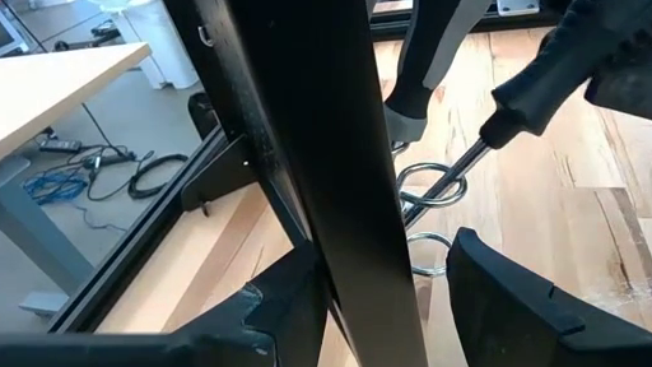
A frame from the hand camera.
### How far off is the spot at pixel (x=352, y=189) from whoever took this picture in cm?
Its depth is about 7.4 cm.

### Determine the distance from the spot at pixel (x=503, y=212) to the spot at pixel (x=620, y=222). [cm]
They're about 7.6 cm apart.

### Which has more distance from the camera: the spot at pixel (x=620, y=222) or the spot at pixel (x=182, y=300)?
Looks like the spot at pixel (x=182, y=300).

